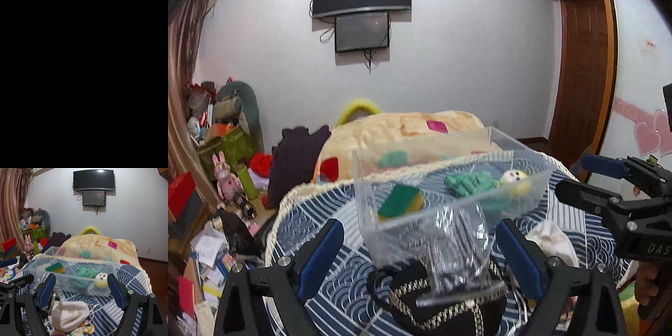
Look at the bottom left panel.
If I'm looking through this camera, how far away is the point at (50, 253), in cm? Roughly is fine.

34 cm

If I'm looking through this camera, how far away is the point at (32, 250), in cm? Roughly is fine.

97 cm

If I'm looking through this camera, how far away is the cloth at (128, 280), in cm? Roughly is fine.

23 cm

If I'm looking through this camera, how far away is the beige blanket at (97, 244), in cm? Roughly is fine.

73 cm

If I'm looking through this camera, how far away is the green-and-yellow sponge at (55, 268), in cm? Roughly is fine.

28 cm

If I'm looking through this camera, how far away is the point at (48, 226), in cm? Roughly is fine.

159 cm

